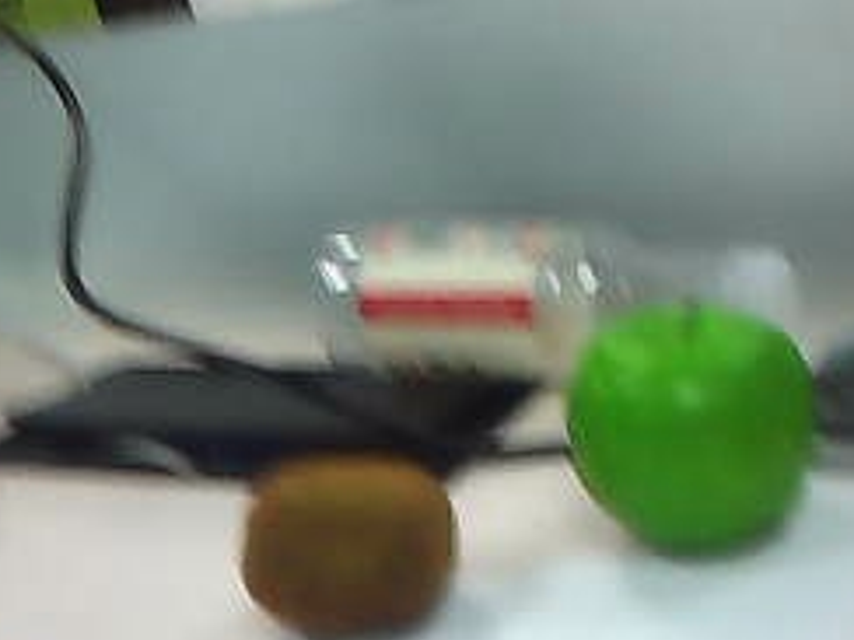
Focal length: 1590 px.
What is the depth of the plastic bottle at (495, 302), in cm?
68.9
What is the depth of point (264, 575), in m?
0.507
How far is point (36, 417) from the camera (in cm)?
73.9
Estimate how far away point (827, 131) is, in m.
0.617
